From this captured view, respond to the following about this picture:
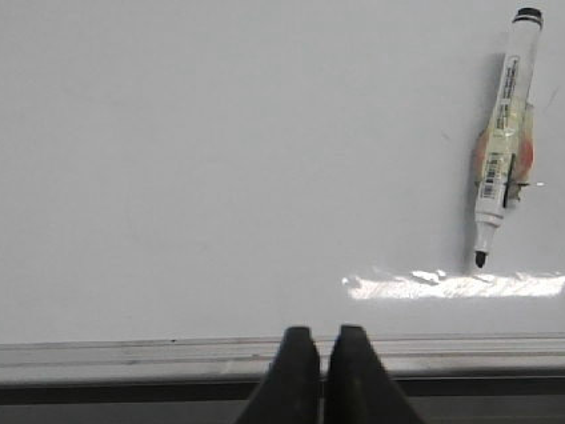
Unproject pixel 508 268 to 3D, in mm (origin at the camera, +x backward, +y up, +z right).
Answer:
(-334, -29, 116)

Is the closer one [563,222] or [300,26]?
[563,222]

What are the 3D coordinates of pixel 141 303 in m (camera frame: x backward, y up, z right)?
(-0.336, -0.045, -0.070)

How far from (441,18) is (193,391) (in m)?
0.239

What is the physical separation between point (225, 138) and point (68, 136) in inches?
3.24

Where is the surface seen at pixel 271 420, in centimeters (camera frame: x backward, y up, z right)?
(-8.3, -2.6, -0.1)

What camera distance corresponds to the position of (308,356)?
10.0cm

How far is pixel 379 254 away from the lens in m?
0.337

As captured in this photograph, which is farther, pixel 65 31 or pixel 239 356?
pixel 65 31

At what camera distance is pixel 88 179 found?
1.146ft

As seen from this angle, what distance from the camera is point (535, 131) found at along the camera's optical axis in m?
0.347

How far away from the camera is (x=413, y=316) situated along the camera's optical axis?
331 mm

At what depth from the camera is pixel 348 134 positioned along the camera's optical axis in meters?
0.350

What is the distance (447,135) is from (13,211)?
0.749 ft

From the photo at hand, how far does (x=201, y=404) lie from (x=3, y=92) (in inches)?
7.65

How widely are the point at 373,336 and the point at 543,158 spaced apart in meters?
0.132

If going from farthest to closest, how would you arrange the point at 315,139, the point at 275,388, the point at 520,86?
the point at 315,139 → the point at 520,86 → the point at 275,388

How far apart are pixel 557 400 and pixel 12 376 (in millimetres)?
269

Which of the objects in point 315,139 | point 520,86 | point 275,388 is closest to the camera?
point 275,388

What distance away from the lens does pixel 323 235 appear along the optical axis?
33.9 centimetres

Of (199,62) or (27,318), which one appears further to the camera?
(199,62)

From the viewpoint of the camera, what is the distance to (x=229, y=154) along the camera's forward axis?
34.9 centimetres

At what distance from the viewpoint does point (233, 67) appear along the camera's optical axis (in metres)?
0.359
